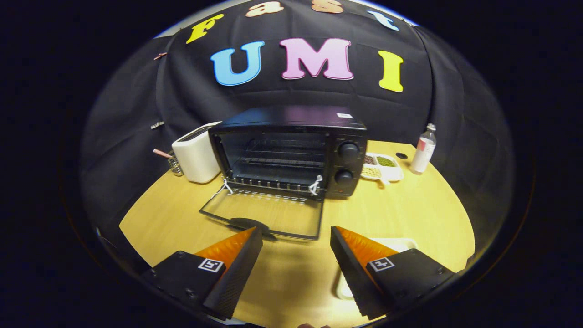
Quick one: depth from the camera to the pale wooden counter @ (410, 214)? About 264 millimeters from the camera.
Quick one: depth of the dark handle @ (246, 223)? About 246 millimeters from the camera.
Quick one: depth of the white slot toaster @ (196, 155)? About 350 millimeters from the camera.
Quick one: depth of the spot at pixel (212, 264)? About 61 millimeters from the camera.
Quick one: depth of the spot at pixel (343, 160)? About 273 millimeters from the camera.
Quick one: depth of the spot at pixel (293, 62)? About 547 millimeters from the camera.
